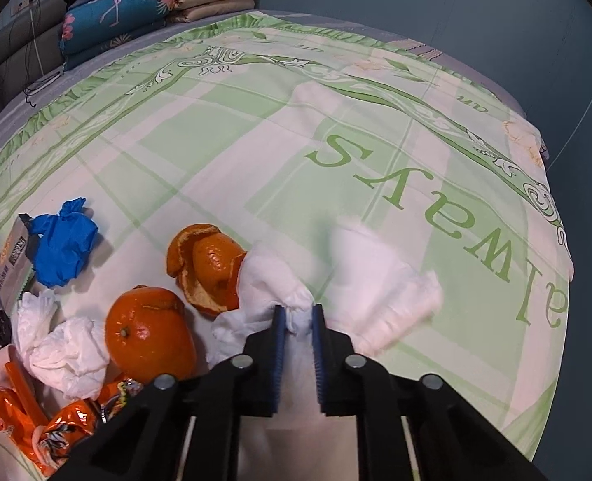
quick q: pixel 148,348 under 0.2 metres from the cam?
yes

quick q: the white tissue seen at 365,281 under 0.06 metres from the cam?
no

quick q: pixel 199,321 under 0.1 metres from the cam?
no

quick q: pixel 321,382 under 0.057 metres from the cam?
no

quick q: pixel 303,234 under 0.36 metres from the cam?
yes

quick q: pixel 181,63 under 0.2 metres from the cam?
no

